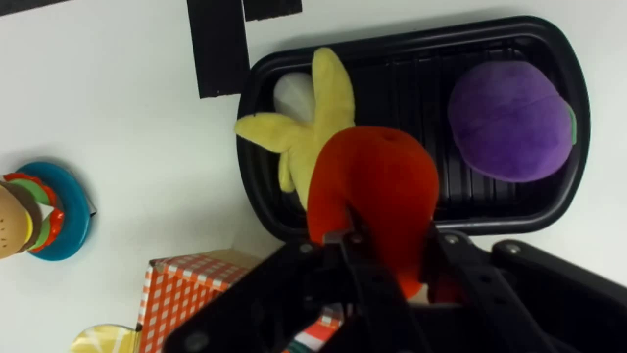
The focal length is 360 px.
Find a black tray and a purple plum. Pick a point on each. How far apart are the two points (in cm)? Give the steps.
Black tray: at (403, 93), depth ~ 28.5 cm
Purple plum: at (511, 120), depth ~ 20.2 cm
Offset across the image ~ 5.3 cm
Depth offset = 28.5 - 20.2 = 8.3 cm
Straight-line distance = sqrt(offset across the image**2 + depth offset**2) = sqrt(5.3**2 + 8.3**2) = 9.8 cm
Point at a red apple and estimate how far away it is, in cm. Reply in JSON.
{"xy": [377, 171], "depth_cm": 15.0}
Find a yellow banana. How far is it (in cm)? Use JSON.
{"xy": [301, 144], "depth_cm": 25.2}
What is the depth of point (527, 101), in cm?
19.9
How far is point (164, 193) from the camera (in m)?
0.339
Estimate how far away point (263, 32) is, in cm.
30.3
